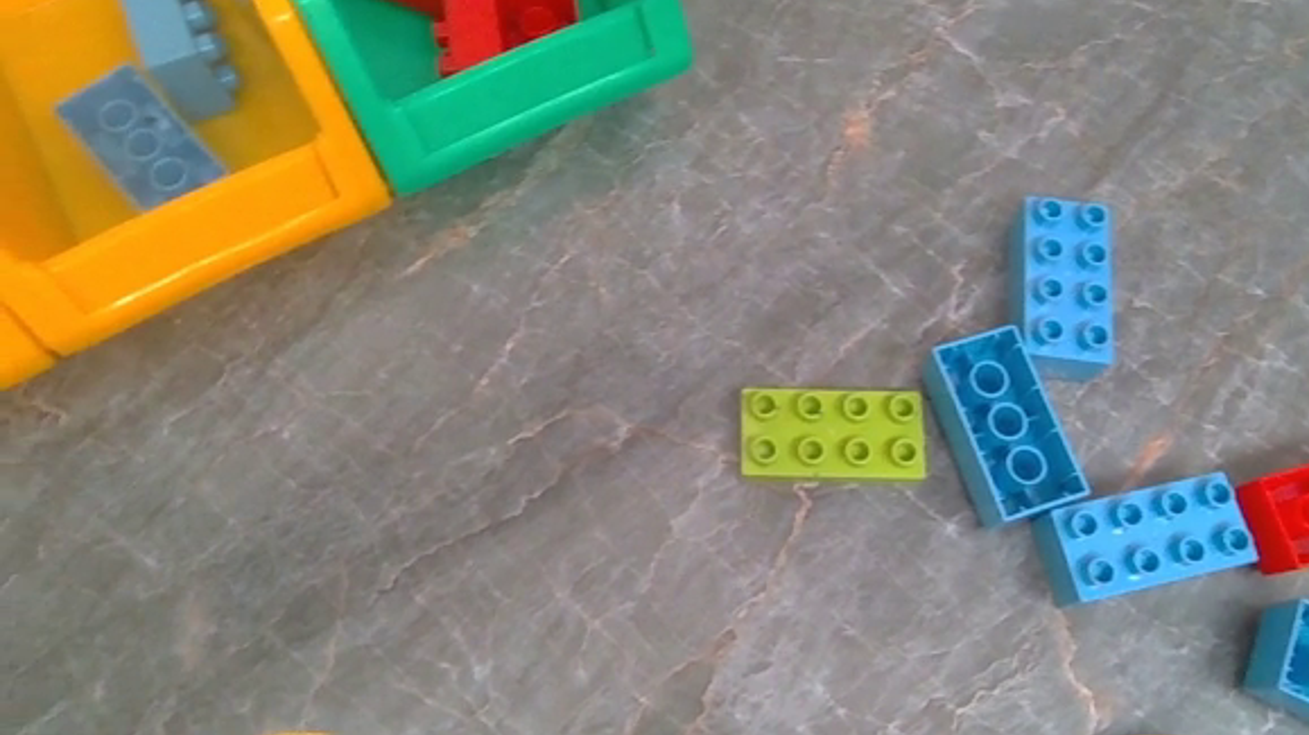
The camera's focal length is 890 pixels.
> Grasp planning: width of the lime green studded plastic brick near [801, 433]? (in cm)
About 3.1 centimetres, judging by the image.
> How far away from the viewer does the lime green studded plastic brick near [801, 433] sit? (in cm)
It's roughly 30.9 centimetres from the lens.
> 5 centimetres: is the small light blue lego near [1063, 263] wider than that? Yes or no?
No.
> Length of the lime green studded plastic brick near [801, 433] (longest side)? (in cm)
My estimate is 6.3 centimetres.
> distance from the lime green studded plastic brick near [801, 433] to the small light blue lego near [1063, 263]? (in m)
Straight line: 0.116 metres.
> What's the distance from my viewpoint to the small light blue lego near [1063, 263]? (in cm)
Looks like 32.2 centimetres.
